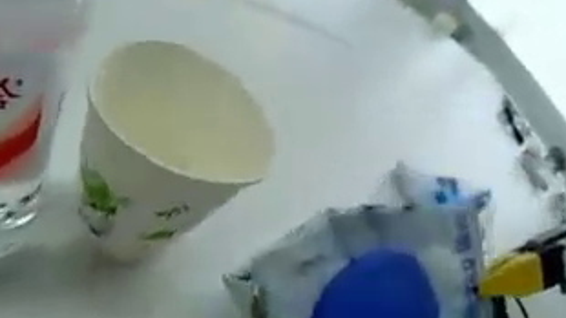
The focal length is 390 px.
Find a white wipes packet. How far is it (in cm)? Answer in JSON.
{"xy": [389, 284], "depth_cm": 17.9}
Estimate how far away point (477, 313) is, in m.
0.21
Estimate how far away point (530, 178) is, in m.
0.78
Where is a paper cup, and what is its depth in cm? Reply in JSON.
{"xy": [167, 147], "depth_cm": 17.8}
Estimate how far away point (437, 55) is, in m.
0.92
